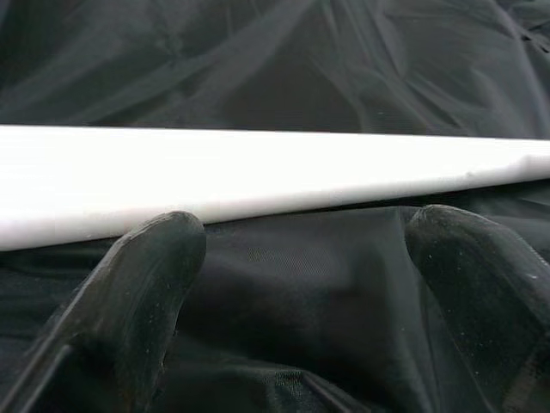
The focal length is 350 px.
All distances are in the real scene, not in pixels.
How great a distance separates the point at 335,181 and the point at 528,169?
112 millimetres

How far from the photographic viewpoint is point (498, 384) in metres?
0.07

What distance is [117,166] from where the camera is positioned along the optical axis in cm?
11.1

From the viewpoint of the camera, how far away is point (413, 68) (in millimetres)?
243

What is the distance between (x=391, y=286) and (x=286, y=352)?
0.150 feet

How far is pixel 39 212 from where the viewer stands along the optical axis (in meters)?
0.10

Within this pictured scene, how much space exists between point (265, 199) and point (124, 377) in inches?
2.85

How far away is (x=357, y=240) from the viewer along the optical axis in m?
0.13

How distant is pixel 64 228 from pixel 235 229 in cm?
5.3

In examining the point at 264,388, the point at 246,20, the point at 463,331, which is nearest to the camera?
the point at 463,331

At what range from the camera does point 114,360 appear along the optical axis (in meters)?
0.06

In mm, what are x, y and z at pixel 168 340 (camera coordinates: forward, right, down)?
(80, -24, 30)

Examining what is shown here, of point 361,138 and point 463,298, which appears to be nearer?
point 463,298

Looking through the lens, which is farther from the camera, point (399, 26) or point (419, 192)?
point (399, 26)

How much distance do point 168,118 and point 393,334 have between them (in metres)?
0.13

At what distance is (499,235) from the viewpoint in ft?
0.23

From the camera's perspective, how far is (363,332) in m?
0.12

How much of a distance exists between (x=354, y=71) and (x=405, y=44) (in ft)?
0.24

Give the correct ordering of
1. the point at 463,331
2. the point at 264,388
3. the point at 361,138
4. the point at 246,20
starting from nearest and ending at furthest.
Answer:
1. the point at 463,331
2. the point at 264,388
3. the point at 361,138
4. the point at 246,20

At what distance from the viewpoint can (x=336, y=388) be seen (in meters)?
0.11

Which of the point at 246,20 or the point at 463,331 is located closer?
the point at 463,331

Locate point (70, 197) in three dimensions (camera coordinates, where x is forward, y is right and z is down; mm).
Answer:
(100, -59, -3)

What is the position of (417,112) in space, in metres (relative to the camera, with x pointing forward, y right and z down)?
(0.212, 0.085, -0.057)
